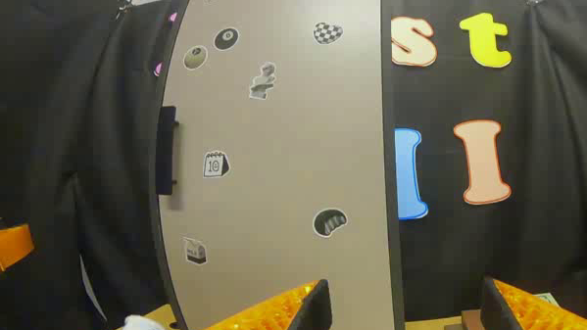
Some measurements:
From where the camera stands, is point <291, 69> or point <482, 238> closer?
Answer: Point <291, 69>.
From where the camera stands, is the closed cabinet door located at <279, 167> or point <551, 16> closer?
Answer: The closed cabinet door located at <279, 167>.
From where the camera stands, is point <502, 219> or point <246, 217> closer?
Answer: Point <246, 217>.
From where the camera stands, is point <453, 294> or point <325, 178> closer?
Answer: Point <325, 178>.
In three-dimensional space, how far apart are the closed cabinet door located at <279, 167> and point <453, 294>?
Answer: Approximately 85.2 cm.
Could you tell me how far apart point <246, 217> and point <502, 219> really are?
Answer: Approximately 84.8 cm.
Point <291, 69> is how far from point <325, 178>?
Answer: Approximately 17.5 cm.
